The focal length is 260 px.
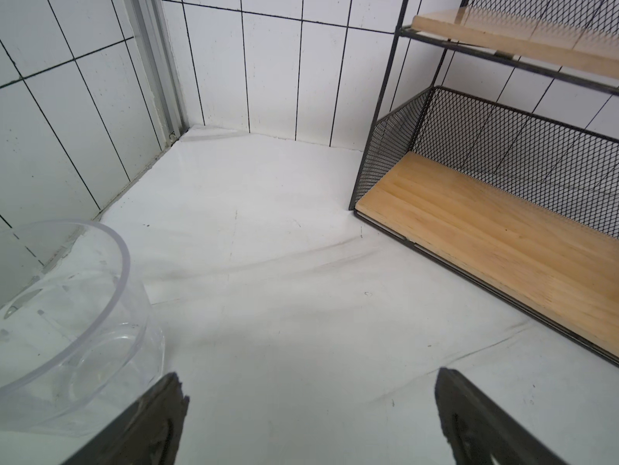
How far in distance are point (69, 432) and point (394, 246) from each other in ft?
0.866

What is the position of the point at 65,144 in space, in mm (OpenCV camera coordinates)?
(-267, -89, 268)

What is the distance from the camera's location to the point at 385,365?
0.604 feet

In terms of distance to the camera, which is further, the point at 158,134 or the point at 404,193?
the point at 158,134

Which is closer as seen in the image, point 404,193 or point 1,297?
point 1,297

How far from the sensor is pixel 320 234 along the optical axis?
10.20 inches

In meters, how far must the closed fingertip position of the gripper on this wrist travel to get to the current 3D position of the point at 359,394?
0.095

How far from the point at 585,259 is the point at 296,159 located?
326mm

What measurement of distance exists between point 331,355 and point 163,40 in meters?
0.414

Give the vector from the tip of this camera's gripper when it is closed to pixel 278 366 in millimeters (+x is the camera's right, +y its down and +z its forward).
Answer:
(-16, 34, 78)

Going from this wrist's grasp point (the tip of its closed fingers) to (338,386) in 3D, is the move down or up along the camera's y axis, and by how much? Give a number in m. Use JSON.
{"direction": "down", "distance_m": 0.044}

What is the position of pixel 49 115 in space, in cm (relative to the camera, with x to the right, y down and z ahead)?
(-26.5, -11.1, 24.9)

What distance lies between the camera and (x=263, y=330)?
0.189m

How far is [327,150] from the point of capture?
0.371m

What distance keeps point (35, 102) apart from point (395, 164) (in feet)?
1.320

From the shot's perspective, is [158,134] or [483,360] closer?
[483,360]

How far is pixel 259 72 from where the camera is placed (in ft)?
1.227

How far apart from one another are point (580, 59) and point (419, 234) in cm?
15.9

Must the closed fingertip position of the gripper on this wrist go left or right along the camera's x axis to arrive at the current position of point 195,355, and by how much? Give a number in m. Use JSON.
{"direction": "left", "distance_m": 0.072}

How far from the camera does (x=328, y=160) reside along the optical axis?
35.4 centimetres

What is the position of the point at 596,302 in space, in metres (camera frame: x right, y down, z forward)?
(0.247, 0.056, 0.237)

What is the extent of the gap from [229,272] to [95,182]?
0.772ft

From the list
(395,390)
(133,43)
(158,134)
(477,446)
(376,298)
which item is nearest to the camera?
(477,446)

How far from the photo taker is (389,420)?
0.162 metres

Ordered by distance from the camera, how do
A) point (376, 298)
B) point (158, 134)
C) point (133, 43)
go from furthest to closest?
point (158, 134), point (133, 43), point (376, 298)

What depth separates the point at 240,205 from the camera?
10.87 inches

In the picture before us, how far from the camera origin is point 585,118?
13.33 inches
